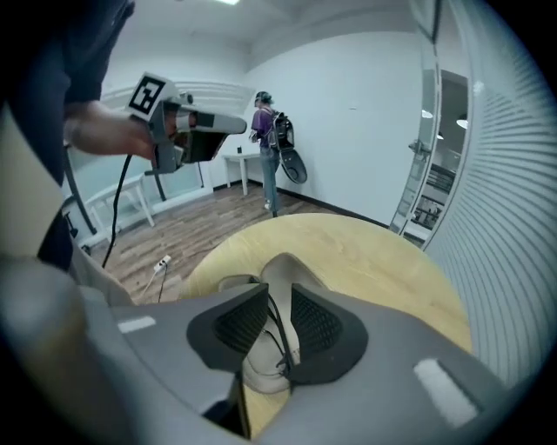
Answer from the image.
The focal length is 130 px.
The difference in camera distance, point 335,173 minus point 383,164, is forty-six centimetres.
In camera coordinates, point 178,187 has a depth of two hundred forty centimetres.
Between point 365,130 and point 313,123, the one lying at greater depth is point 313,123.
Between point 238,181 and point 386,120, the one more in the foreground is point 386,120.
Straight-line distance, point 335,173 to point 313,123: seventy-five centimetres.
